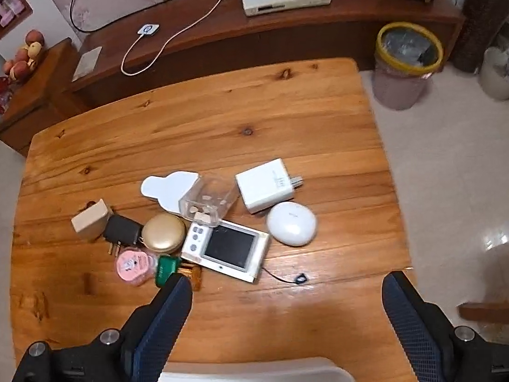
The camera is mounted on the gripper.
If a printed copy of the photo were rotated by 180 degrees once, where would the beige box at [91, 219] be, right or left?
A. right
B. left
A.

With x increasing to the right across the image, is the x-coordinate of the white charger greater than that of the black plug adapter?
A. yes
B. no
A.

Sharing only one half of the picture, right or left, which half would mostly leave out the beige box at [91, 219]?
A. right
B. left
A.

